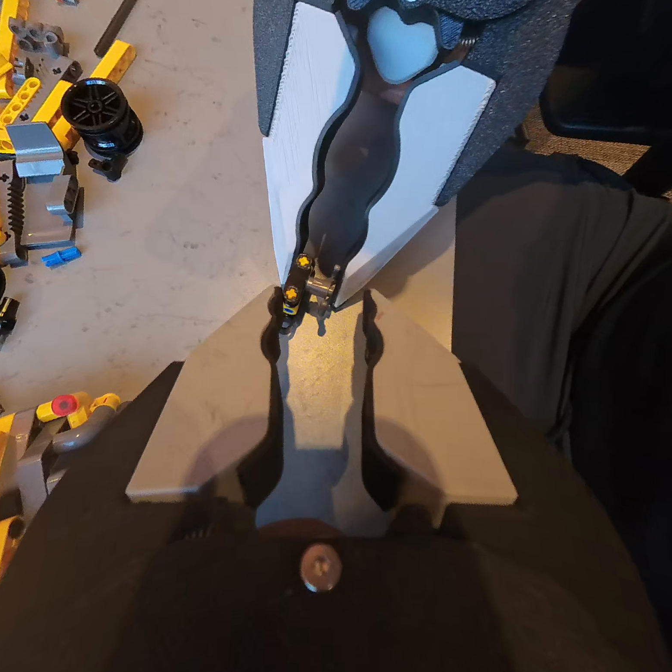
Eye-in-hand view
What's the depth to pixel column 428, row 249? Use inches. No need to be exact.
Maybe 7in.
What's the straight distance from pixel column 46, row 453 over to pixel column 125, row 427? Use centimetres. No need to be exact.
7cm
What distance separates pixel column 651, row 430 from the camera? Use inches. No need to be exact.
That's 8in.
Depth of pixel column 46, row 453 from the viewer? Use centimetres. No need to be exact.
The camera is 12cm from pixel column 46, row 453.
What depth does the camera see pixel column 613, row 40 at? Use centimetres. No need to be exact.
It's about 21cm away.
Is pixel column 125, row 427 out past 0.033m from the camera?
yes
